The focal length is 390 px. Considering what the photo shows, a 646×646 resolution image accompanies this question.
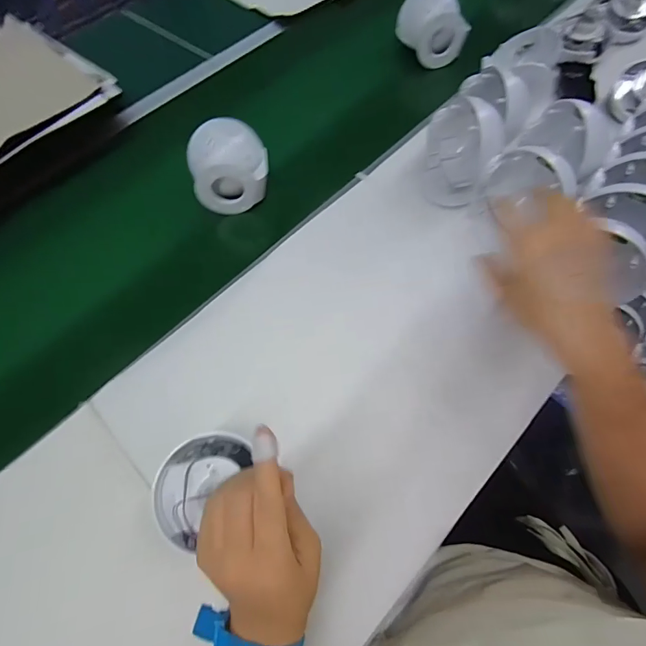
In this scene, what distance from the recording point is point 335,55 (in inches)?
29.69

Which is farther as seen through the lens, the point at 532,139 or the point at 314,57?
the point at 314,57

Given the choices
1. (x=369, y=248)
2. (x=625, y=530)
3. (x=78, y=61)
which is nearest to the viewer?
(x=625, y=530)

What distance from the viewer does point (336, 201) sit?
569 mm

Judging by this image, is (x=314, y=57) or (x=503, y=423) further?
(x=314, y=57)

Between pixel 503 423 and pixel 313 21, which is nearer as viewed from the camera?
pixel 503 423

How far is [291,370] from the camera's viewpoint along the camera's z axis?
1.609 ft

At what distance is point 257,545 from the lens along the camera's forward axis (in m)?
0.240

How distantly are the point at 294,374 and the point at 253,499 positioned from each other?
0.253 meters

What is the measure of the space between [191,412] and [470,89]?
56.7cm

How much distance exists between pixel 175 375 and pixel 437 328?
31.9cm

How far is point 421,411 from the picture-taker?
1.528 feet

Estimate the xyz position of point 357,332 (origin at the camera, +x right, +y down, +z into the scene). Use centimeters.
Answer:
(4.5, 1.2, 50.4)

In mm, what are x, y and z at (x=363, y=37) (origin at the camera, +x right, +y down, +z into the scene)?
(79, -552, 749)

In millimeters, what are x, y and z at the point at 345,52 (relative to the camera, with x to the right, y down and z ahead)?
(46, -524, 752)

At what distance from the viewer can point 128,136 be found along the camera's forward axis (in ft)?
2.247

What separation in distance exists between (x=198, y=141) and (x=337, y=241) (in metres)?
0.232

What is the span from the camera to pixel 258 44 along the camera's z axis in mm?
770

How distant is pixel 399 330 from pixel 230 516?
31.3 centimetres

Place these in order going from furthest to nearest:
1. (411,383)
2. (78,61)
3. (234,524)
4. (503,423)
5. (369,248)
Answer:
(78,61) → (369,248) → (411,383) → (503,423) → (234,524)

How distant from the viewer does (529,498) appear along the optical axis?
2.103 ft

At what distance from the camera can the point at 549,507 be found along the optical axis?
0.624 metres

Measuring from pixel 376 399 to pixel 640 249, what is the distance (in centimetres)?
31.9
